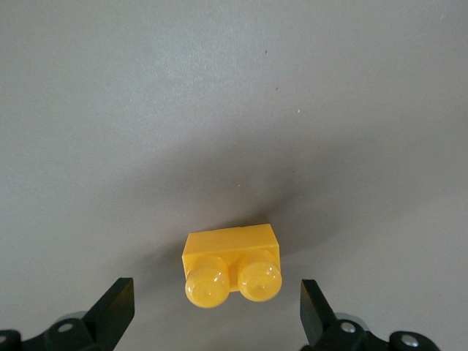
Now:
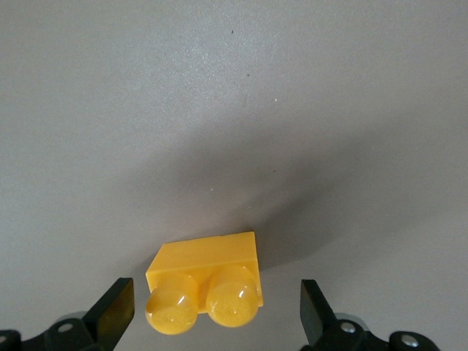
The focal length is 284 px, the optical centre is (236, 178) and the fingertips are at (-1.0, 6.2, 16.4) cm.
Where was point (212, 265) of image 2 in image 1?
[239, 250]
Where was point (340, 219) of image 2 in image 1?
[345, 214]
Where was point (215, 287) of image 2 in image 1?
[245, 266]
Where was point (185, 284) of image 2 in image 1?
[217, 265]
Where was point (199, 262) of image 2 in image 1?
[227, 247]
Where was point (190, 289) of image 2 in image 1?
[222, 270]
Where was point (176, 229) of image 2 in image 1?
[192, 222]
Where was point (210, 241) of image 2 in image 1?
[233, 231]
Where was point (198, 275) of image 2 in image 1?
[228, 258]
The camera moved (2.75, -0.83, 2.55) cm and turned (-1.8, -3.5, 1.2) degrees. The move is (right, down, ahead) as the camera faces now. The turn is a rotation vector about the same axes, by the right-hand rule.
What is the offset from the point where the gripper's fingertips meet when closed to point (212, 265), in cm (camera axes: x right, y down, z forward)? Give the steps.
Match in image 1: (239, 250)
Lens distortion: small
With the camera's turn undone = (239, 250) rotated by (1.8, 3.5, -1.2) degrees = (258, 240)
Shift in x = 258 - 212 = 46 px
Pixels from centre = 258 - 236 = 22 px
Depth = (focal length · move right - pixels from centre · move ahead) / shift = (284 · 2.75 - 22 · 2.55) / 46 = (781 - 56.1) / 46 = 724.9 / 46 = 15.8 cm
Right of the camera = (x - centre x) · depth / focal length = (212 - 236) · 15.8 / 284 = -1.3 cm
Down from the camera = (y - centre y) · depth / focal length = (265 - 178) · 15.8 / 284 = 4.8 cm
From the fingertips = (right, down, depth) - fingertips = (-1.3, 4.8, 15.8) - (-1.0, 6.2, 16.4) = (-0.3, -1.4, -0.6) cm
Would closing now pinch that exact spot? maybe
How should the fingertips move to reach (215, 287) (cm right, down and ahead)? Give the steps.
Match in image 1: (245, 266)
Lens distortion: small
With the camera's turn undone = (245, 266) rotated by (1.8, 3.5, -1.2) degrees = (264, 256)
Shift in x = 264 - 215 = 49 px
Pixels from centre = 264 - 236 = 28 px
Depth = (focal length · move right - pixels from centre · move ahead) / shift = (284 · 2.75 - 28 · 2.55) / 49 = (781 - 71.4) / 49 = 709.6 / 49 = 14.5 cm
Right of the camera = (x - centre x) · depth / focal length = (215 - 236) · 14.5 / 284 = -1.1 cm
Down from the camera = (y - centre y) · depth / focal length = (287 - 178) · 14.5 / 284 = 5.6 cm
From the fingertips = (right, down, depth) - fingertips = (-1.1, 5.6, 14.5) - (-1.0, 6.2, 16.4) = (-0.1, -0.6, -1.9) cm
Would closing now pinch that exact spot? yes
